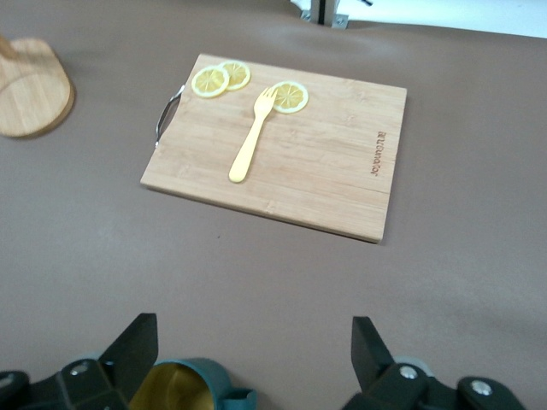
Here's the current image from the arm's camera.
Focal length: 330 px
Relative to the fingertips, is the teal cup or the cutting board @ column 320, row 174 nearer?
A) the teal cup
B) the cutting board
A
